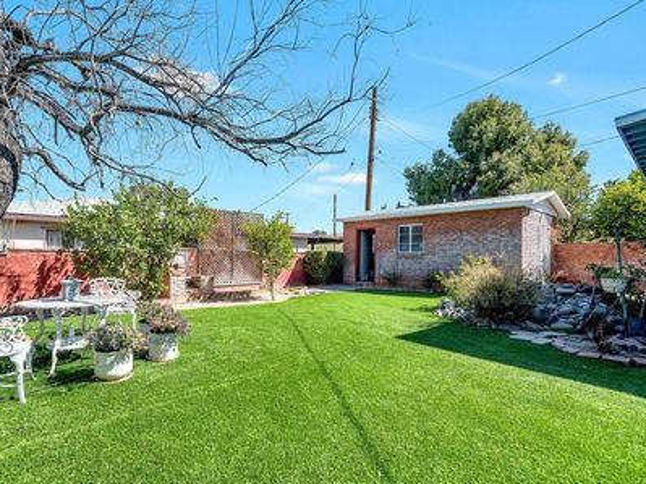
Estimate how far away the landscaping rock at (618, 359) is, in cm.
497.7
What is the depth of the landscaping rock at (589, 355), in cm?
522.7
